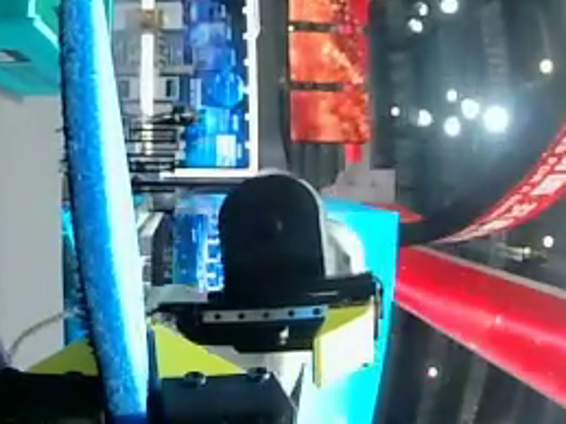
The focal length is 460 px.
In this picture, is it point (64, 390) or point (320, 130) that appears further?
point (320, 130)

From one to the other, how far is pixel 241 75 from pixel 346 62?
161.7cm

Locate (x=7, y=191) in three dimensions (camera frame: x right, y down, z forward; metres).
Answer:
(-0.392, -0.024, 0.580)

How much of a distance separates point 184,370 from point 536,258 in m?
5.492

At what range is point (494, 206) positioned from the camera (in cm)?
484.6

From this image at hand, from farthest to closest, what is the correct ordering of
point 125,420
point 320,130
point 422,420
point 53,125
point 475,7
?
point 320,130 → point 422,420 → point 475,7 → point 53,125 → point 125,420

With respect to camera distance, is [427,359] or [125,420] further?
[427,359]

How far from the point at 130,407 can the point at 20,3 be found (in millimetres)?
323

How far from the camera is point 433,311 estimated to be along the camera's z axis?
4.888 metres

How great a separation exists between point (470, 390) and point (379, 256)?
3.722 metres

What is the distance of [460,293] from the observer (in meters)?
4.647

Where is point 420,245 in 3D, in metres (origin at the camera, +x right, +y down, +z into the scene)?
(1.757, 0.446, 5.676)

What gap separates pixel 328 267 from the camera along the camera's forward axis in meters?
0.290

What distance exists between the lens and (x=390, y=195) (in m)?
6.656

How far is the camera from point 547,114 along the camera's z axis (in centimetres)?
435.8

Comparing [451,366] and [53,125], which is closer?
[53,125]

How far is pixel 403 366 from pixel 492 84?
3.881m

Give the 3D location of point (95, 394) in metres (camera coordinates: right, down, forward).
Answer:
(-0.034, 0.036, 0.079)

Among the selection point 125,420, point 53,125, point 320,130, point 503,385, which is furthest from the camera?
point 320,130

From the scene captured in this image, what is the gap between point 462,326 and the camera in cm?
450.8

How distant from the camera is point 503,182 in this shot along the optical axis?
4.927 m

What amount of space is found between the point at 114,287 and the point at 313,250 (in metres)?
0.216

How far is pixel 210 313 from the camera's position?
0.898 feet
